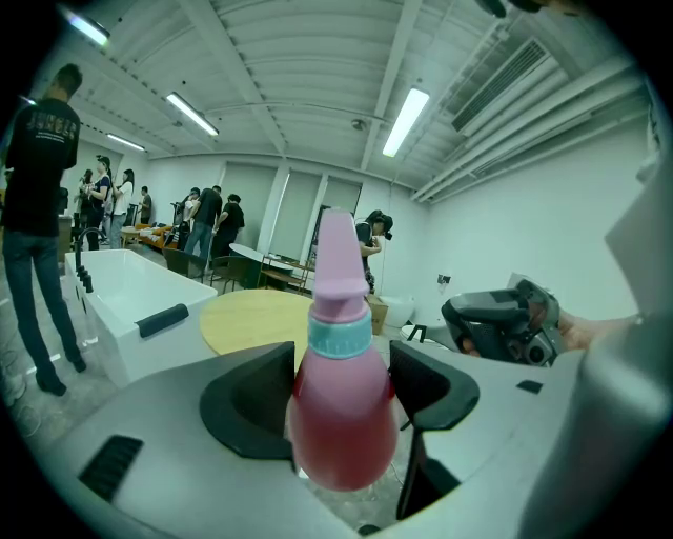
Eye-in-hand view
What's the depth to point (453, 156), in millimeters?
Around 1556 millimeters

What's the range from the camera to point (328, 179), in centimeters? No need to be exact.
Around 296 centimeters

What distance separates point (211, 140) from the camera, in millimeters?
Around 2182 millimeters

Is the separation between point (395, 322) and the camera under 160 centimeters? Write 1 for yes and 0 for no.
0

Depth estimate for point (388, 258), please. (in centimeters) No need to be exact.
Around 293 centimeters

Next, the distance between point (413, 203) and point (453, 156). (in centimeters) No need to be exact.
Around 130 centimeters

